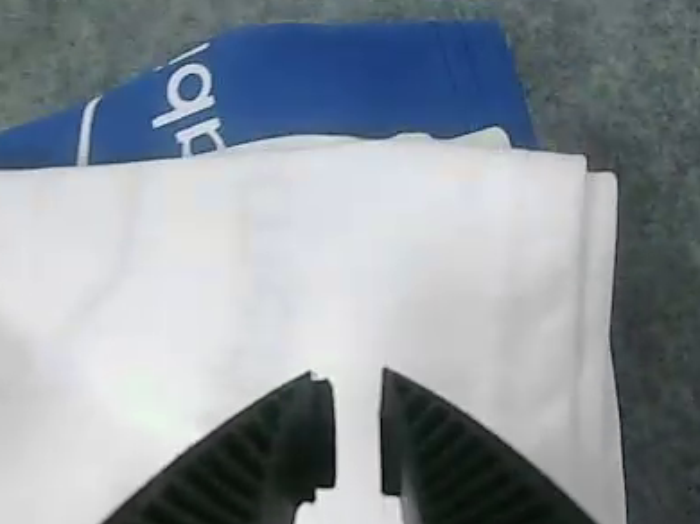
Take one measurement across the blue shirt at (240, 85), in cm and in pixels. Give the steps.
Actual size ~ 3.0 cm
Endpoints: (239, 30), (243, 145)
Apparent size = sqrt((243 - 239)**2 + (145 - 30)**2) = 115 px
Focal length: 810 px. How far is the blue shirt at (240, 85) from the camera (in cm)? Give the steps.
Depth = focal length * actual size / apparent size = 810 * 3.0 / 115 = 21.1 cm
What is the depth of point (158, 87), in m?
0.212
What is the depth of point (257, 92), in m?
0.203
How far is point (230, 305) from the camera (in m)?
0.188
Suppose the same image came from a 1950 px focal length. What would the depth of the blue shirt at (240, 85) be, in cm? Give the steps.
Depth = focal length * actual size / apparent size = 1950 * 3.0 / 115 = 50.9 cm
